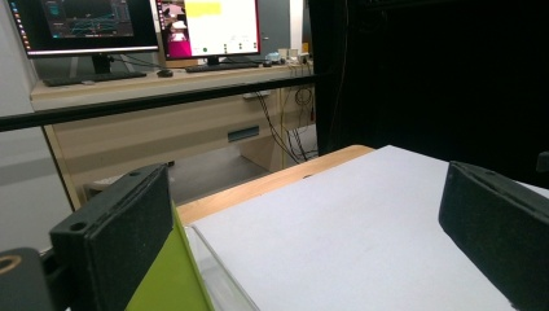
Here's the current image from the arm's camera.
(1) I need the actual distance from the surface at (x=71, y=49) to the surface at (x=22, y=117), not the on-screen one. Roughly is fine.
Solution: 0.7 meters
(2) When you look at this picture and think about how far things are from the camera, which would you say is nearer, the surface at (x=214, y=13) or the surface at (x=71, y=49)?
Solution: the surface at (x=71, y=49)
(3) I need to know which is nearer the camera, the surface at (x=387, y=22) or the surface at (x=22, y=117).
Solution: the surface at (x=22, y=117)
